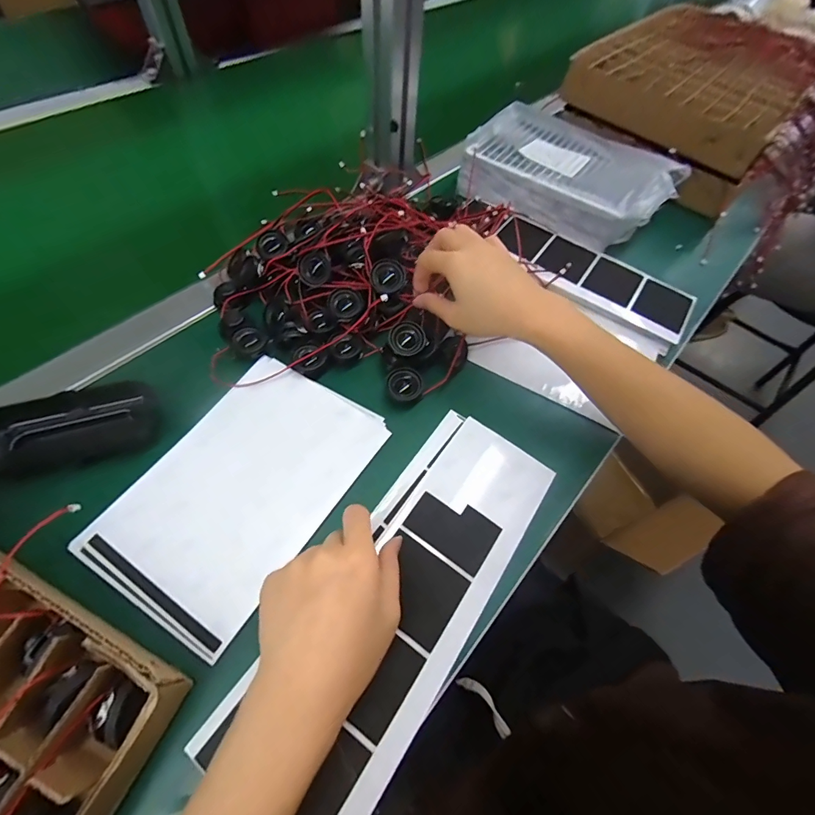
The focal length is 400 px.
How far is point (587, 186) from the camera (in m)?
0.436
